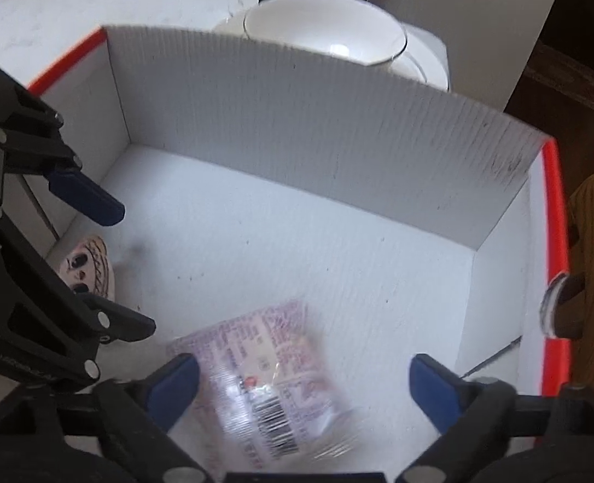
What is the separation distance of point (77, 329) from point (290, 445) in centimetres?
10.2

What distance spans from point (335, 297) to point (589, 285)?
0.811ft

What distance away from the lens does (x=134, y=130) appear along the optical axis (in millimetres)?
286

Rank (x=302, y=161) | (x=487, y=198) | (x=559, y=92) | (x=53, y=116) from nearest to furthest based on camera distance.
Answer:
(x=53, y=116)
(x=487, y=198)
(x=302, y=161)
(x=559, y=92)

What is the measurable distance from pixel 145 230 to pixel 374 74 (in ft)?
0.559

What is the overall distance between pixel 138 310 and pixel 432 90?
0.202 meters

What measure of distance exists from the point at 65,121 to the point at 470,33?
1.134 m

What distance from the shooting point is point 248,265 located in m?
0.247

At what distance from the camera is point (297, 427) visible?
0.152 metres

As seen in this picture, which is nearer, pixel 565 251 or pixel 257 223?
pixel 565 251

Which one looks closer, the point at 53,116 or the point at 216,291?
the point at 53,116

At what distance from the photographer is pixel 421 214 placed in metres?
0.257

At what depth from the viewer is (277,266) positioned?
248 millimetres

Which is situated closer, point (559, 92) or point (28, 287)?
point (28, 287)

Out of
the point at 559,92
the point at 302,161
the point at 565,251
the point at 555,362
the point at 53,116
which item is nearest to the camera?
the point at 555,362

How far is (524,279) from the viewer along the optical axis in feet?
0.533

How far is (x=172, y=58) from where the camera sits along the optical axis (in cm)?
22.4

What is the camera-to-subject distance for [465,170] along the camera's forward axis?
217mm

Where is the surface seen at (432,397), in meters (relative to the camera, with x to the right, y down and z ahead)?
(0.042, 0.047, 0.114)

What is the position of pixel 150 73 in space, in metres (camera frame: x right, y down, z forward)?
(-0.095, -0.110, 0.237)

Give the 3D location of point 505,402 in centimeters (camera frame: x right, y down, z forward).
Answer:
(4.9, 3.7, 8.1)

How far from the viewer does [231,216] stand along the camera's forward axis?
0.872 ft

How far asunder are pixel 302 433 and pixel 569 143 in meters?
2.023
